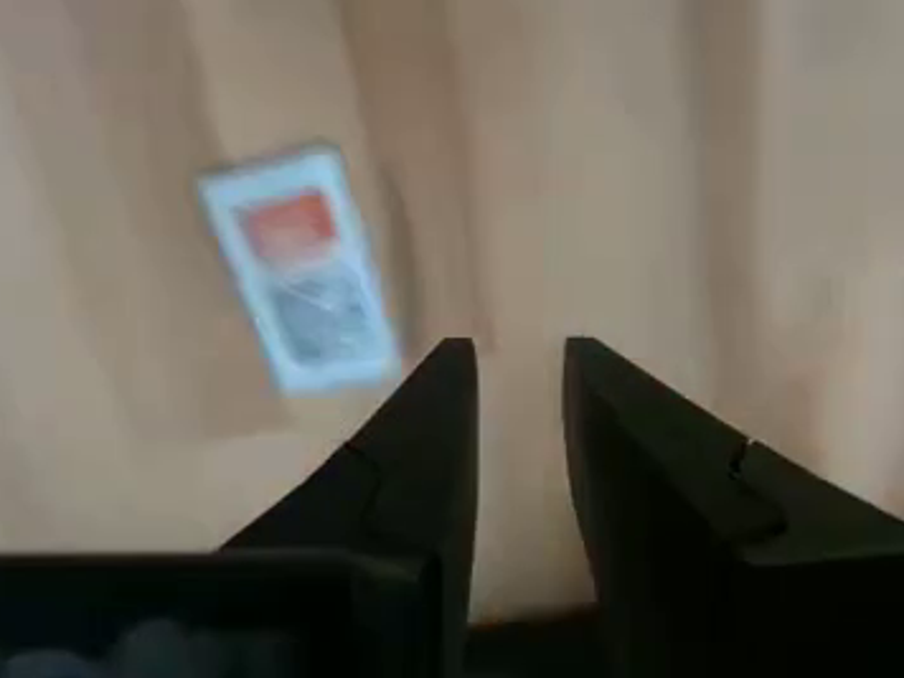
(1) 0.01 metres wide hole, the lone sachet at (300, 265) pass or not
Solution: No.
